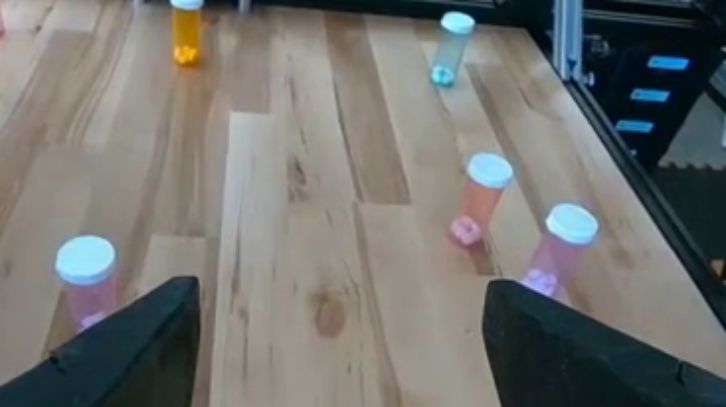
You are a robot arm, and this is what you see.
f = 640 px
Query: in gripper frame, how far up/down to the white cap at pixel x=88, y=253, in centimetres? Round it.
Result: For the arm to point straight at the white cap at pixel x=88, y=253, its up/down shift in the gripper frame is 7 centimetres down.
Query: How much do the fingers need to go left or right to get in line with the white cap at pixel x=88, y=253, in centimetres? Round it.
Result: For the white cap at pixel x=88, y=253: 11 centimetres left.
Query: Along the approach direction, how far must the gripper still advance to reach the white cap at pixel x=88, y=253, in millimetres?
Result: I'd say 184 millimetres.
